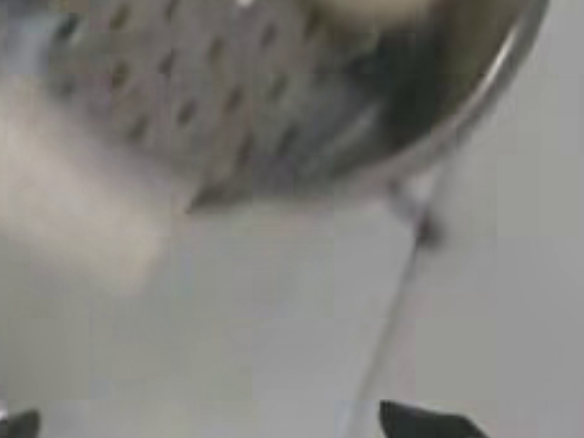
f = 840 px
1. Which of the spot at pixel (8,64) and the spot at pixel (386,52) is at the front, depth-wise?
The spot at pixel (8,64)
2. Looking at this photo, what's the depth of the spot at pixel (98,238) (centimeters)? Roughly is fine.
Approximately 29 centimeters
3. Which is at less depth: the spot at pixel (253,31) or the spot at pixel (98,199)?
The spot at pixel (98,199)
